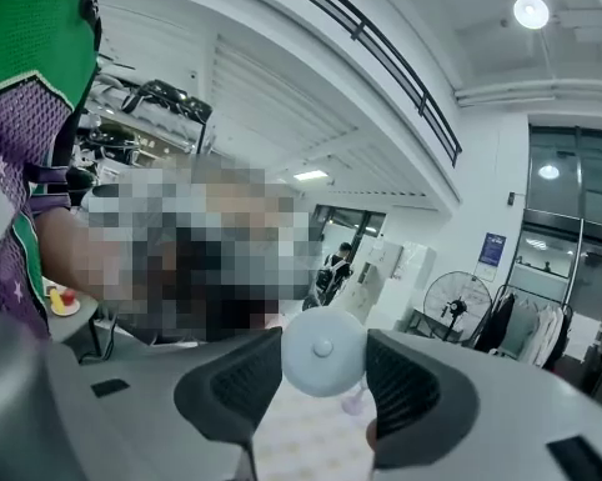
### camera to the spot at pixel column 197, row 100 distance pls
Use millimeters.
Around 1100 millimeters

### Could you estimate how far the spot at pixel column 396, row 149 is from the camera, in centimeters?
Around 174.0 centimeters

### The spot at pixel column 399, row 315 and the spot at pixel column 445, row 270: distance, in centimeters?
Around 103.1 centimeters

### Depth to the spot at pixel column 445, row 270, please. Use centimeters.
Around 241.4 centimeters

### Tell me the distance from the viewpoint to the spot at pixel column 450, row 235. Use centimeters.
Around 248.2 centimeters

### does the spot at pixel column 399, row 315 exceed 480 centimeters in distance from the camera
No

